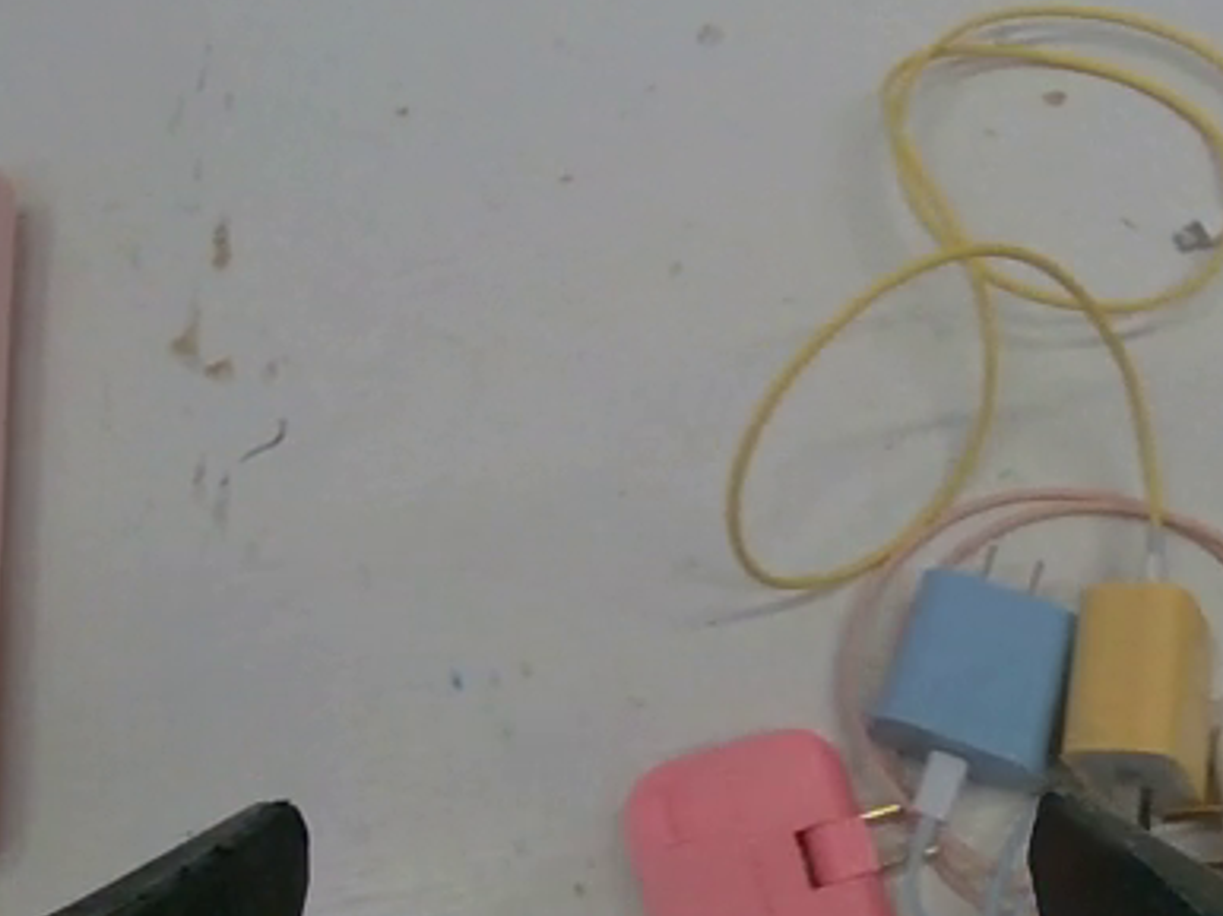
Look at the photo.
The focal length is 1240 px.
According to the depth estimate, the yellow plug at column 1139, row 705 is 28 cm from the camera.
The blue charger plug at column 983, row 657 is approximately 4 cm in width.
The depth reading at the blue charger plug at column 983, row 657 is 29 cm.
